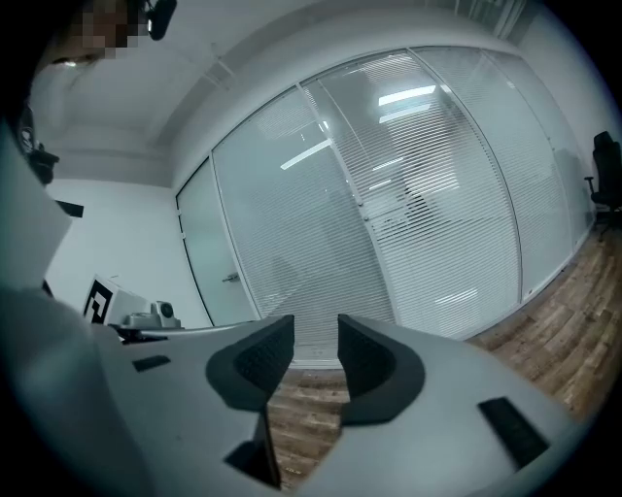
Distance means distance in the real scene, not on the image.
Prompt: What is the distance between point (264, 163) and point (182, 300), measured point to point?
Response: 1.811 m or so.

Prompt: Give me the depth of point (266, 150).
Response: Approximately 1.045 m.

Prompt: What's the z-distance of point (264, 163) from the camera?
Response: Roughly 1.059 m.

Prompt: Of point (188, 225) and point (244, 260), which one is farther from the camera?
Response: Point (188, 225) is the farther one.

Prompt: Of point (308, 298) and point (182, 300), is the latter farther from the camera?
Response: Yes

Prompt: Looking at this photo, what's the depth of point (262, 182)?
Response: About 1.078 m from the camera.

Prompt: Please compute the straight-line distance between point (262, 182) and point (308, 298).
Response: About 0.969 m.

